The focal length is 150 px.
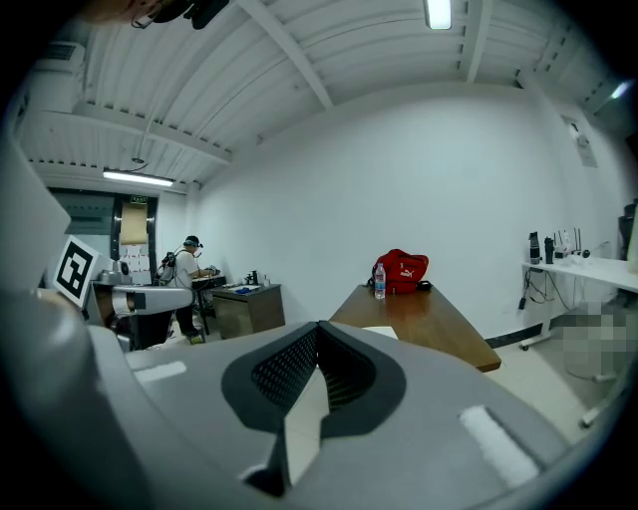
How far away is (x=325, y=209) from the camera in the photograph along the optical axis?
4.563 feet

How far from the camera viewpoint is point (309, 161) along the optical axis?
57.01 inches

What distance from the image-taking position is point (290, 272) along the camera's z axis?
5.215ft

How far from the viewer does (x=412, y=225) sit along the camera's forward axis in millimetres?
1070

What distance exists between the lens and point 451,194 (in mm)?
918

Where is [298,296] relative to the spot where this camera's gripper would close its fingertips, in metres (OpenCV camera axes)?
(-0.221, 0.414, 1.450)

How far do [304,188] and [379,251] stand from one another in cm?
96.4

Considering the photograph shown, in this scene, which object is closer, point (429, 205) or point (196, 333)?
point (429, 205)

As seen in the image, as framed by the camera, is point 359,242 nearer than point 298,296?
Yes

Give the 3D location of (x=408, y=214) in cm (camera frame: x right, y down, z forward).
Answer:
(70.0, -30.1, 108.0)

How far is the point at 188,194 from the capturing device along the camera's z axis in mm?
2585

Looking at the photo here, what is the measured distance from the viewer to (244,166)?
1.927m

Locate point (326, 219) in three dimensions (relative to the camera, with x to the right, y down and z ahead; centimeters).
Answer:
(6.0, -30.8, 138.9)

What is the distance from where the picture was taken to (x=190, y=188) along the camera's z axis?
256.5cm

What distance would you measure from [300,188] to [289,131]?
854 millimetres

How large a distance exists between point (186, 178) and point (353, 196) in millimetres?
3514

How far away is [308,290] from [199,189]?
330.3cm

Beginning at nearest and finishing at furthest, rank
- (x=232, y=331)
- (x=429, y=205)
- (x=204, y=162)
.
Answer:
(x=429, y=205), (x=232, y=331), (x=204, y=162)

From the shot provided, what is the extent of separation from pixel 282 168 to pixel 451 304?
193.6 cm

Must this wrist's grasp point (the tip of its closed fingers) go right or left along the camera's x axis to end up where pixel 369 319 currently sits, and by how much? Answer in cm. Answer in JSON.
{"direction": "right", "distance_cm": 23.2}

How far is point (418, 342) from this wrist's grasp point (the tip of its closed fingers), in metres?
0.491

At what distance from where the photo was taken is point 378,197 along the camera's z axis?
117.7 centimetres

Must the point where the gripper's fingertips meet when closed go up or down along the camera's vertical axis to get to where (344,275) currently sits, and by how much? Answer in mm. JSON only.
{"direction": "down", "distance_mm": 153}

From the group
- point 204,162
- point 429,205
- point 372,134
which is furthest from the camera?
point 204,162

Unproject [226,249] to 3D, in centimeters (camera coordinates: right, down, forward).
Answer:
(-144.9, -4.6, 212.6)

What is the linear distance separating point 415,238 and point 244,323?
1717mm

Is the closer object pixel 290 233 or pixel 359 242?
pixel 359 242
